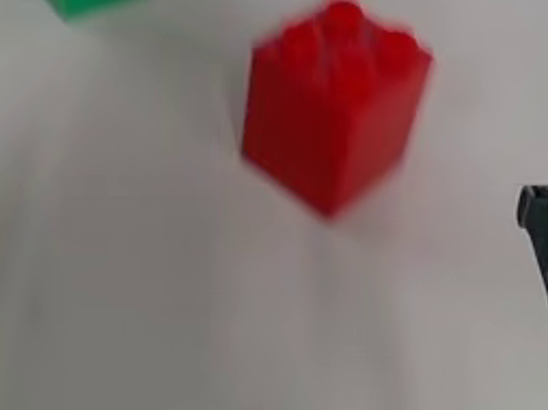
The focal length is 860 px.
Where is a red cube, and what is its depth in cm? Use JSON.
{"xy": [335, 85], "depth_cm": 19.2}
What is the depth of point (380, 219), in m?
0.214
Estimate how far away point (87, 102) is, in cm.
24.1
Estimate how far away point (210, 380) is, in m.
0.180
